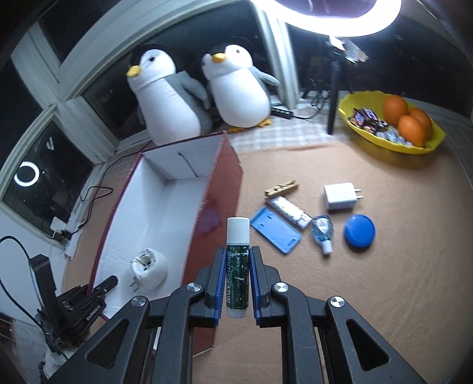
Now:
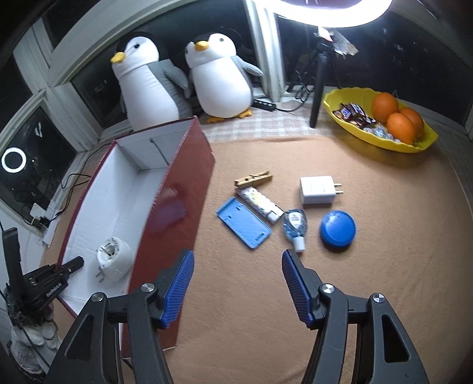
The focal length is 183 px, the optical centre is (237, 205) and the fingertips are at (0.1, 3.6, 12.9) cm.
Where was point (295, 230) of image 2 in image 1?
[323, 234]
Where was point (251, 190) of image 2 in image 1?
[280, 199]
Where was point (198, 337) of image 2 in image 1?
[236, 336]
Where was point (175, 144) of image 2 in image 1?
[208, 158]
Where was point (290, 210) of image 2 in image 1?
[317, 216]
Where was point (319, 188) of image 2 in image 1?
[342, 195]
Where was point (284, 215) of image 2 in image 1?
[312, 221]
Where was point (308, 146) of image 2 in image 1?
[328, 153]
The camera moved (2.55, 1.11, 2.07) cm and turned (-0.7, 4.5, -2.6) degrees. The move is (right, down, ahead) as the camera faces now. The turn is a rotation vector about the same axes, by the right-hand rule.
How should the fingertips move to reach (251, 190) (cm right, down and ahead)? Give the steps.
Match in image 1: (280, 199)
Lens distortion: too large to triangulate
Depth ≈ 26.8 cm
Right of the camera = (x - centre x) × depth / focal length = (251 - 237) × 26.8 / 183 = 2.1 cm
Down from the camera = (y - centre y) × depth / focal length = (190 - 205) × 26.8 / 183 = -2.2 cm
From the fingertips = (right, down, depth) - fingertips = (2.1, -2.2, 26.8) - (0.1, 3.6, 12.9) = (2.0, -5.8, 13.9) cm
Would the fingertips close on that exact spot? no
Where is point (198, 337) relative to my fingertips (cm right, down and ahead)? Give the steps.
Match in image 1: (236, 336)
Lens distortion: too large to triangulate
Depth ≈ 18.5 cm
Right of the camera ≈ -5.0 cm
Down from the camera ≈ 16.8 cm
From the fingertips = (right, down, depth) - fingertips = (-5.0, 16.8, 18.5) - (0.1, 3.6, 12.9) = (-5.1, 13.2, 5.6) cm
Would the fingertips close on that exact spot? no
